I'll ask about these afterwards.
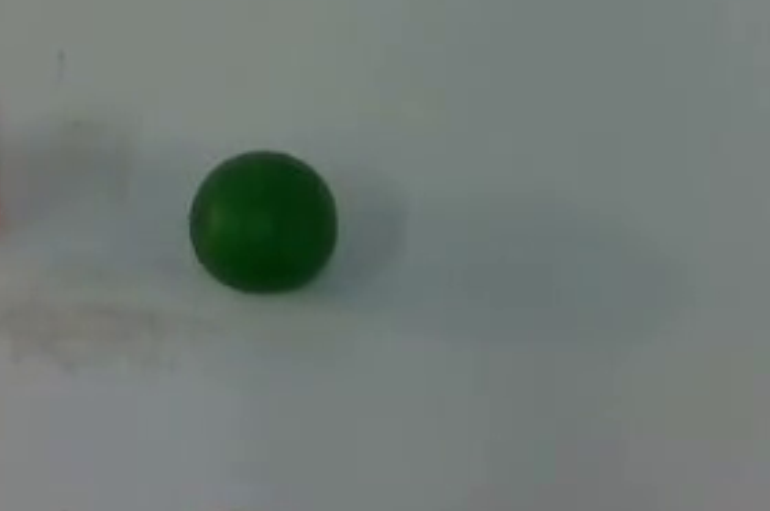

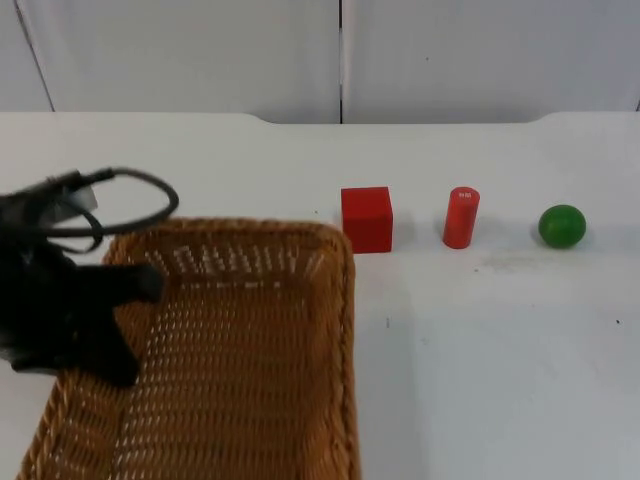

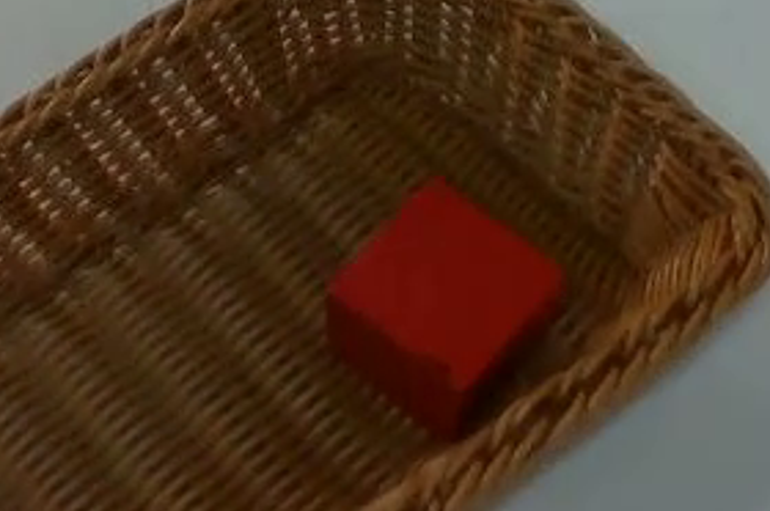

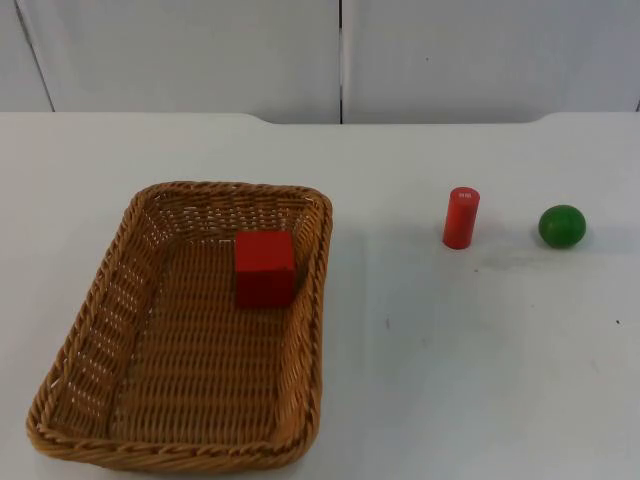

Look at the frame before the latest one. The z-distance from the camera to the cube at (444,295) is 474 millimetres.
